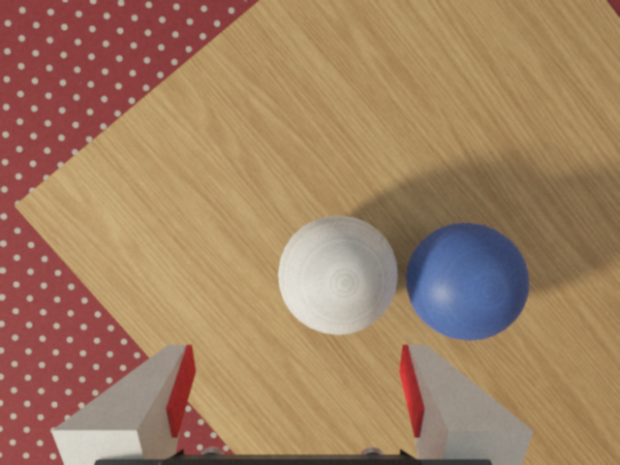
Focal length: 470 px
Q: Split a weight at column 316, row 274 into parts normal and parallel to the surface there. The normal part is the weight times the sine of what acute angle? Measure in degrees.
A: 66
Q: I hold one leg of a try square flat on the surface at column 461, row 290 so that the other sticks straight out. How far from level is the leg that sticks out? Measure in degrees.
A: 67
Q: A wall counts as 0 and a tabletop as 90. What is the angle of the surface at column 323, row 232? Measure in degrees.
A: 37
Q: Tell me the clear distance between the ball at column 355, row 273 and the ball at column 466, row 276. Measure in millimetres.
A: 7
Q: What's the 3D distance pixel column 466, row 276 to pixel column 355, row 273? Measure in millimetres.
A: 57
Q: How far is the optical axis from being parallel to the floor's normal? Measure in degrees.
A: 4
